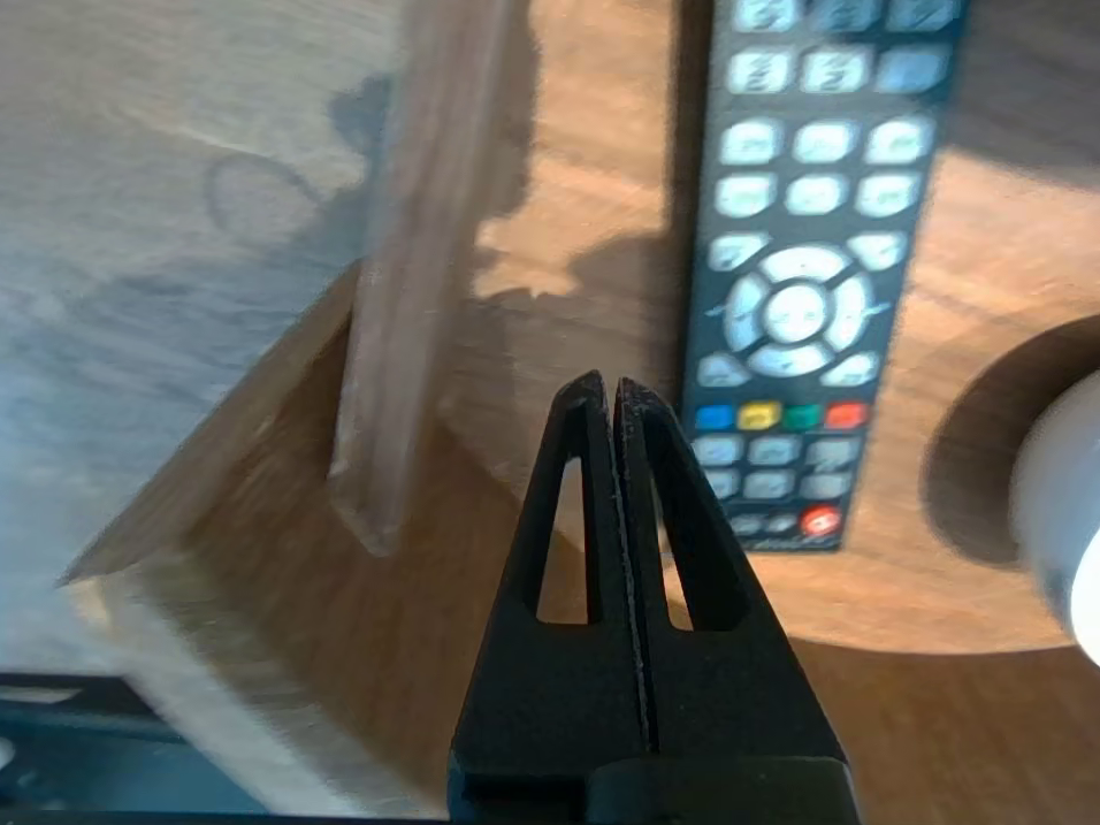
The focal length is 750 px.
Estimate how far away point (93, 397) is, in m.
0.75
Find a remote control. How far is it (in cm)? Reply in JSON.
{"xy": [831, 67], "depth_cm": 14.2}
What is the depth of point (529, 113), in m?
0.17
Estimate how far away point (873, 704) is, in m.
0.22
